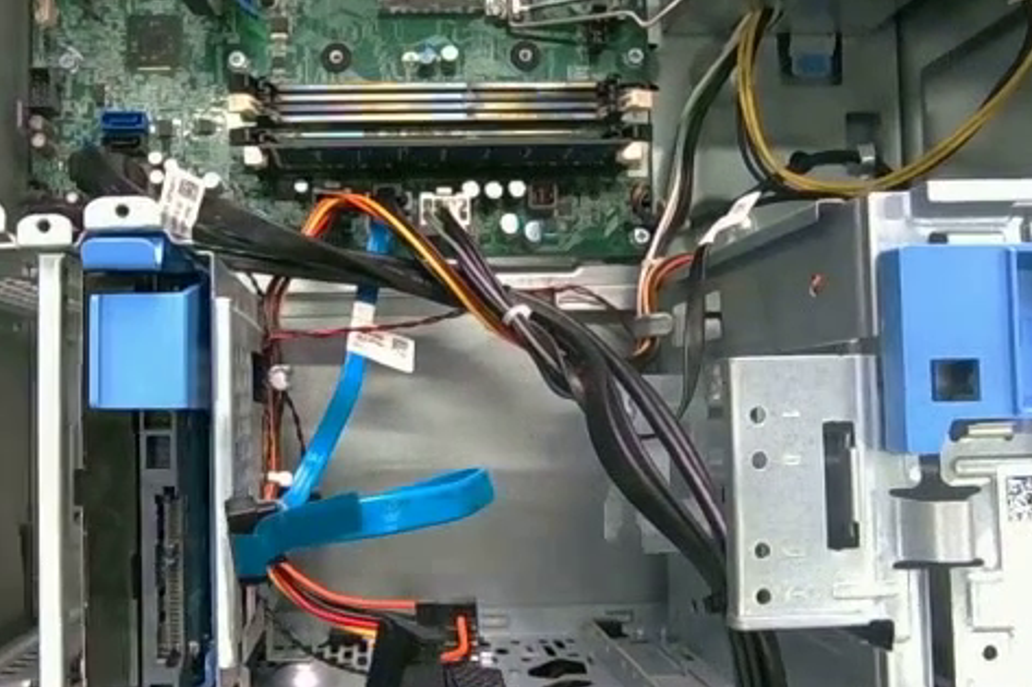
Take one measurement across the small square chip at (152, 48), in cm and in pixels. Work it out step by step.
Real span ~ 2.2 cm
Edge pixels: (152, 14), (152, 68)
Span in the image = 68 - 14 = 54 px
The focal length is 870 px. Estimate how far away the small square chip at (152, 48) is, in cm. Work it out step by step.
Depth = focal length * real span / span in the image = 870 * 2.2 / 54 = 35.4 cm
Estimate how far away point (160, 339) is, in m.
0.195
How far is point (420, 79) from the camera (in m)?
0.341
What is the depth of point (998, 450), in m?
0.194
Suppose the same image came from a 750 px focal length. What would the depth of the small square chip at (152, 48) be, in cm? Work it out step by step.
Depth = focal length * real span / span in the image = 750 * 2.2 / 54 = 30.6 cm
